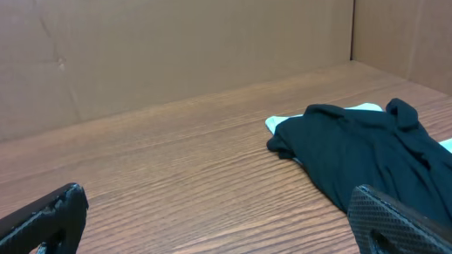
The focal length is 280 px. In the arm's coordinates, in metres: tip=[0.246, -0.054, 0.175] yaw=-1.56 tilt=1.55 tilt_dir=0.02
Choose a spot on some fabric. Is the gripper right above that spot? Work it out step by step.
Fabric: pixel (358, 147)
Going straight down, the gripper lands: below the picture
Gap right in the picture ≈ 0.149 m
Gap up in the picture ≈ 0.211 m
Picture right, in the arm's axes = (cos(yaw), sin(yaw)) = (cos(-1.56), sin(-1.56)) = (0.011, -1.000)
Picture up, in the arm's axes = (-sin(yaw), cos(yaw)) = (1.000, 0.011)
Move = gap right · picture right + gap up · picture up = 0.149 · (0.011, -1.000) + 0.211 · (1.000, 0.011) = (0.213, -0.147) m
Target = tip + move = (0.246, -0.054) + (0.213, -0.147) = (0.459, -0.201) m
Length of the move = √(0.213² + (-0.147)²) = 0.259 m
Lined up (within 0.02 m)? 0.259 ≥ 0.02, so no
